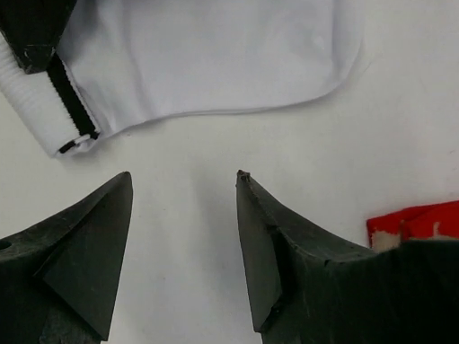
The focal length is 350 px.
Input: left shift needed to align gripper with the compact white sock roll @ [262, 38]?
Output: nope
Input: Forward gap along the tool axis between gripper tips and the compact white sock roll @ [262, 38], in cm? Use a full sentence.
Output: The forward offset of the compact white sock roll @ [262, 38] from the gripper's fingertips along the tool axis is 10.1 cm.
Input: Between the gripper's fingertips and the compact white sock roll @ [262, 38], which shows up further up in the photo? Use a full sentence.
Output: The compact white sock roll @ [262, 38] is further up in the photo.
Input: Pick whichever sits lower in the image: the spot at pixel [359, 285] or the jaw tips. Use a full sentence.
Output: In the image, the spot at pixel [359, 285] appears lower than the jaw tips.
